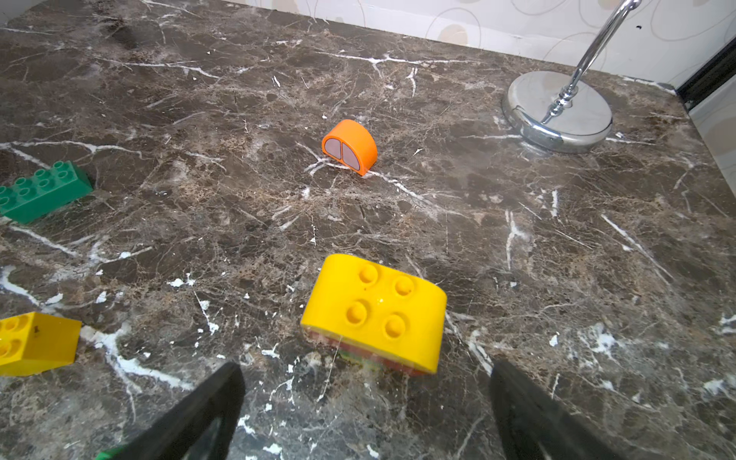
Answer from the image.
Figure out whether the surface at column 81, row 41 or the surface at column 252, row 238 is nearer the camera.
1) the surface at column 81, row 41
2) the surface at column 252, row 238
2
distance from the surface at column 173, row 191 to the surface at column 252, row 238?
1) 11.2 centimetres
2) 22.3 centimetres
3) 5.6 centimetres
1
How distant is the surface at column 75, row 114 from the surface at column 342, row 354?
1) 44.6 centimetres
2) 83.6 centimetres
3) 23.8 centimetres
1
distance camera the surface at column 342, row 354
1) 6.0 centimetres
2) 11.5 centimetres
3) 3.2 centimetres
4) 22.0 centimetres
4
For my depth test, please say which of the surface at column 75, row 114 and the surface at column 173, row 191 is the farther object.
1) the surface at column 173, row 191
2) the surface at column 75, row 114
2
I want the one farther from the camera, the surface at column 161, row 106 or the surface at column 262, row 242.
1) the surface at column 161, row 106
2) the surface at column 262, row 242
1
